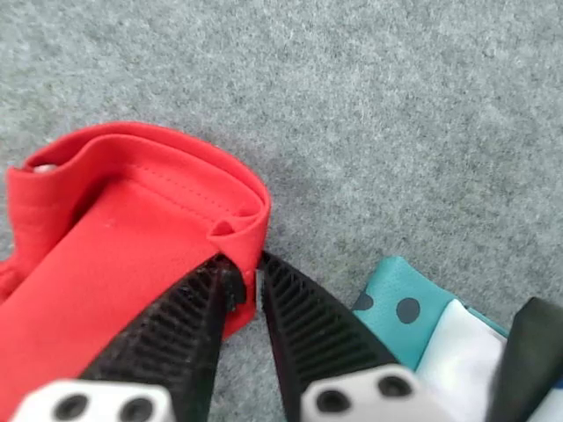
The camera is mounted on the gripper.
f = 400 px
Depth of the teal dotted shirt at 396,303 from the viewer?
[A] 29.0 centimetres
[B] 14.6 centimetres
[B]
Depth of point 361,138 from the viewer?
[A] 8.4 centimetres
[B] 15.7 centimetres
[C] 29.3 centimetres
[B]
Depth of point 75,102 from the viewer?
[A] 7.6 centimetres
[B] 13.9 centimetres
[B]
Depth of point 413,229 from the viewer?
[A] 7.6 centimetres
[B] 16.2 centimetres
[B]
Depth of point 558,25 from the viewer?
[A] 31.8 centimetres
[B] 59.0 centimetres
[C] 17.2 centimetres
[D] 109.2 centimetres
[C]
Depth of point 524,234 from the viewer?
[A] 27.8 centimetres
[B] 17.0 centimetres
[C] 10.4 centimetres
[B]
